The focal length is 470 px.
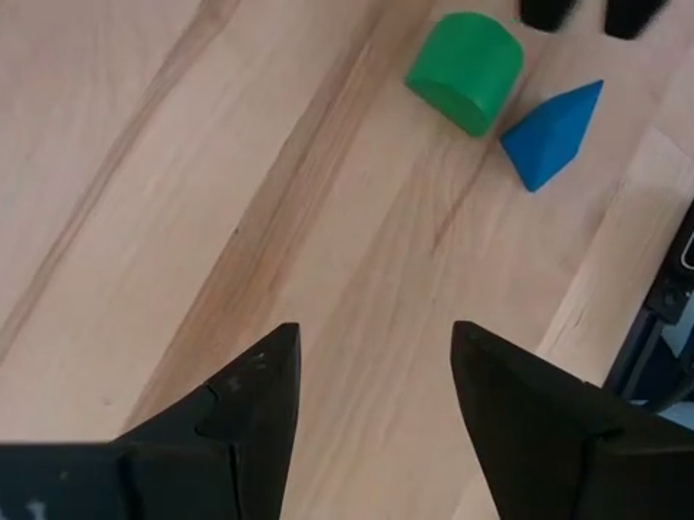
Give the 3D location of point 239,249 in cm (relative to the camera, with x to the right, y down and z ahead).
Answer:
(-3.8, -0.4, 16.3)

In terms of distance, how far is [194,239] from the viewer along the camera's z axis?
0.16 meters

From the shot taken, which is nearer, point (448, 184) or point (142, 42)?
point (142, 42)

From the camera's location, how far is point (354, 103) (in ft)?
0.57

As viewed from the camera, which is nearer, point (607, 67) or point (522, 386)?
point (522, 386)

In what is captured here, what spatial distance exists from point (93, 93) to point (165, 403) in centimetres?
10.4

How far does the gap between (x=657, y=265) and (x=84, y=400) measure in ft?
0.84

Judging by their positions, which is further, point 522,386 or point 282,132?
point 282,132

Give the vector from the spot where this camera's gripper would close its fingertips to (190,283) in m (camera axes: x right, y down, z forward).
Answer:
(-0.059, -0.012, 0.048)

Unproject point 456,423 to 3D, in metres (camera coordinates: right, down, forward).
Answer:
(0.046, 0.070, 0.199)

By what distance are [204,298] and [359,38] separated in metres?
0.11

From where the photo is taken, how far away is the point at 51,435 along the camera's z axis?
0.15m

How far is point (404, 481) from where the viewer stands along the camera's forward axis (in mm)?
193

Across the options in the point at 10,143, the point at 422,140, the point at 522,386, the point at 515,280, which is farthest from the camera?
the point at 515,280

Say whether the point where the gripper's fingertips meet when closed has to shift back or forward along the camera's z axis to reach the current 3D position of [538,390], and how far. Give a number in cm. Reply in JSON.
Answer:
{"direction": "back", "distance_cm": 3.9}

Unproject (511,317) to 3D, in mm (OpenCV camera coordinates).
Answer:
(71, 25, 205)

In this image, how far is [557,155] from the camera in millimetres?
194

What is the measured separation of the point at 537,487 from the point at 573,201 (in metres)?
0.17

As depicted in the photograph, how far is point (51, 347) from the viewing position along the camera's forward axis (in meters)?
0.14

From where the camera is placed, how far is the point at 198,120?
15.5cm

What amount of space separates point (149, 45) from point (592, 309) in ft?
0.70

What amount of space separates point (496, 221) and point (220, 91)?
0.12m

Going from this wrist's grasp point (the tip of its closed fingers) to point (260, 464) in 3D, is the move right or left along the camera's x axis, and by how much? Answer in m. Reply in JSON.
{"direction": "left", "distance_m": 0.019}

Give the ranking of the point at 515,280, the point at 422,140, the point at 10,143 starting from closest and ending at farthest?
the point at 10,143
the point at 422,140
the point at 515,280

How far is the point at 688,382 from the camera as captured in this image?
0.21 m

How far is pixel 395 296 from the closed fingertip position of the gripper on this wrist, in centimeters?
7.7

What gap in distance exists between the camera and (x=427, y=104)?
183 mm
